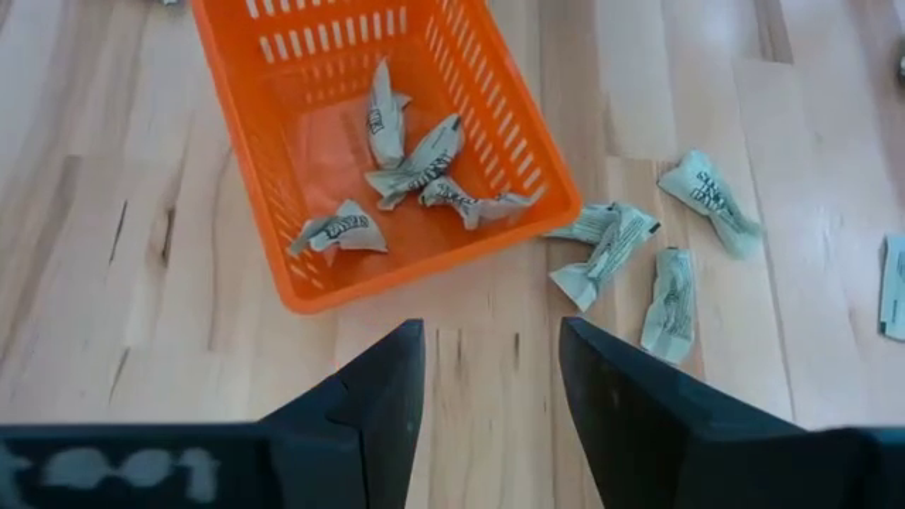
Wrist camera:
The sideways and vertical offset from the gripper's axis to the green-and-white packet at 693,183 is eleven centimetres to the right and one centimetre up.
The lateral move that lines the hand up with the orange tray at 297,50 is nine centimetres to the left.
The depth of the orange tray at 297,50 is twenty-three centimetres.
